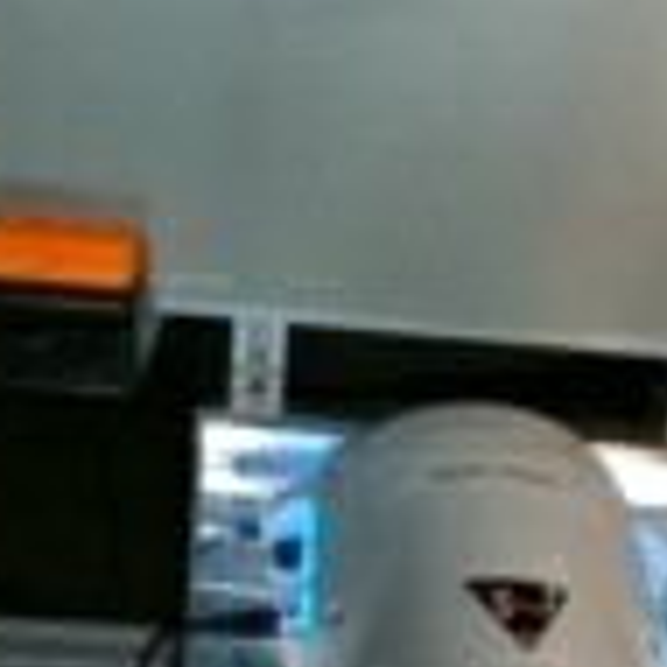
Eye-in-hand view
**Question:** From the spot at pixel [10, 200], how far is the spot at pixel [473, 24]? (in centimeters)
**Answer:** 14.3

**Question:** Work out how far the spot at pixel [473, 24] is from the camera's viewpoint. (in centimeters)
**Answer:** 29.1

**Question:** Which is the more faraway one, the spot at pixel [452, 523] or the spot at pixel [200, 52]?
**Answer:** spot at pixel [452, 523]

**Question:** Depth reading at the spot at pixel [10, 200]? (in centimeters)
**Answer:** 31.7

